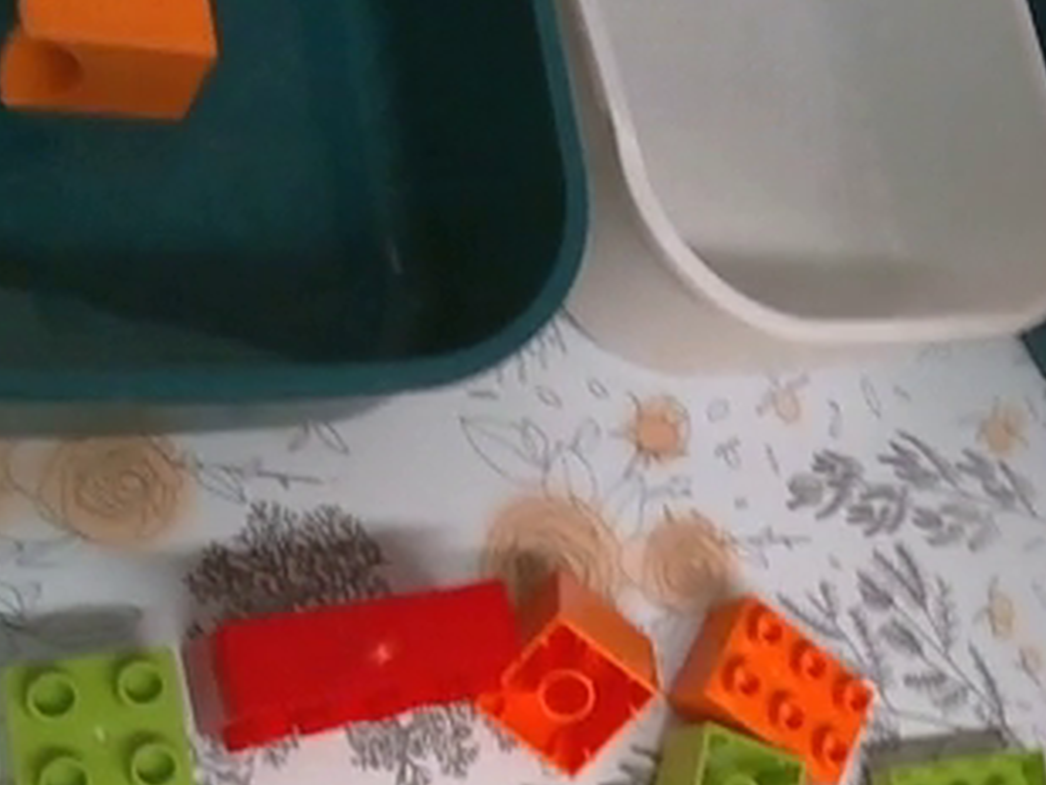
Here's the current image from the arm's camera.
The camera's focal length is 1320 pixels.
Q: Would rotating the camera to the left push the dark teal plastic tub seen at (357, 221) further from the centre of view?
(A) no
(B) yes
A: A
Q: If a laser pointer held at the green square brick seen at (93, 729) put its dot on the orange brick seen at (756, 678), in which direction across the image was it shining, left or right?
(A) left
(B) right
A: B
